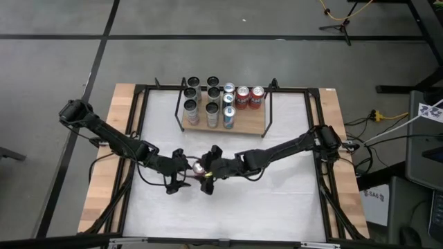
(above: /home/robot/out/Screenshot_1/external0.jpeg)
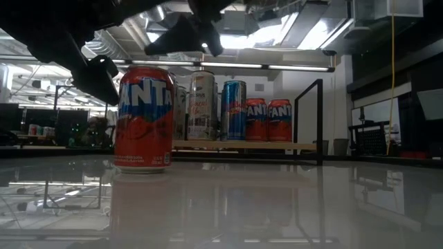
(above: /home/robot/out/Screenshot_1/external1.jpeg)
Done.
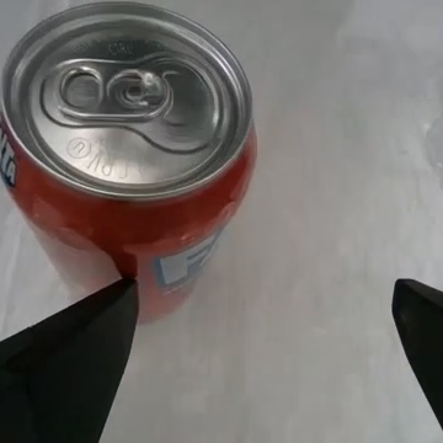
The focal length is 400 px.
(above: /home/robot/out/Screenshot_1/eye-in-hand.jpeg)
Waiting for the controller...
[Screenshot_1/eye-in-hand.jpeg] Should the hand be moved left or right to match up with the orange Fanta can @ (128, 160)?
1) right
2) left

2

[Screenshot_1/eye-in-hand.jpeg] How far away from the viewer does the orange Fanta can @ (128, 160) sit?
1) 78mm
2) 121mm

1

